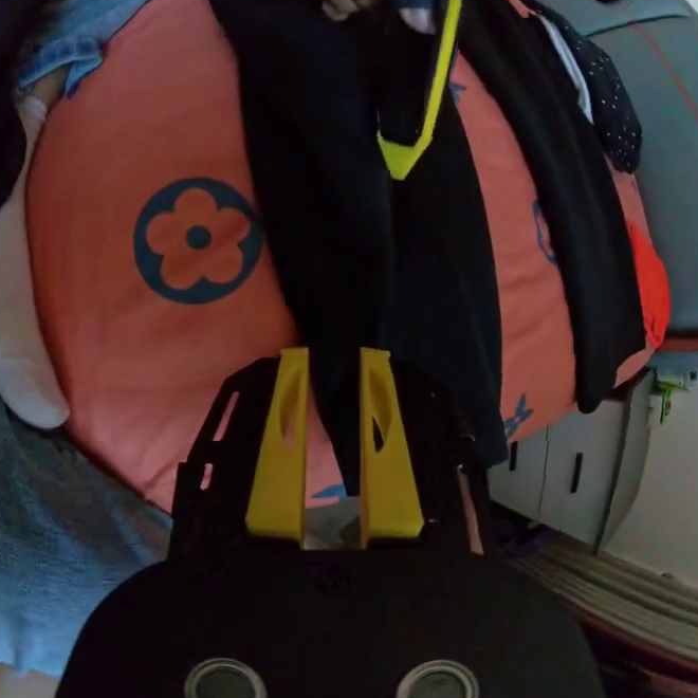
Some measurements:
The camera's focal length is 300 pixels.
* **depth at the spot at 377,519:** 0.061 m
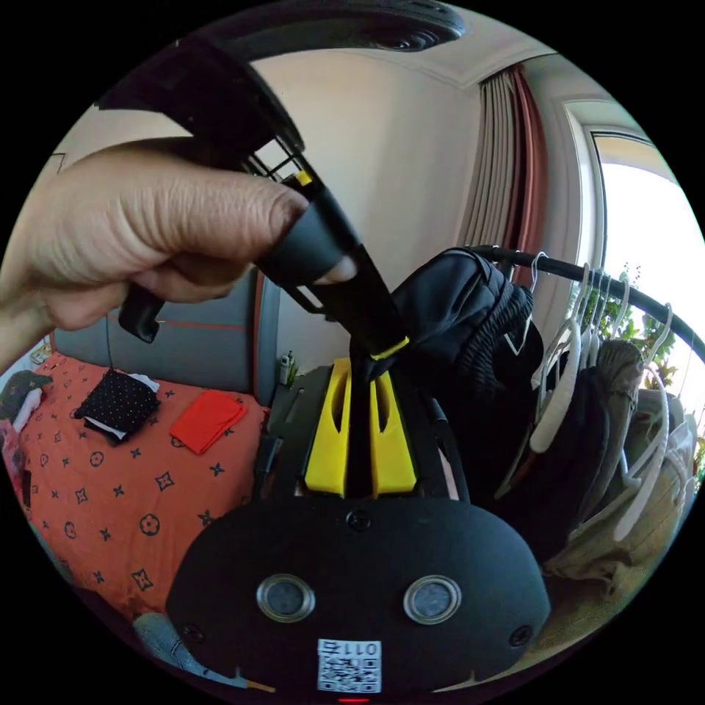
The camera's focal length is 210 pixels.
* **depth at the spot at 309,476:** 0.060 m
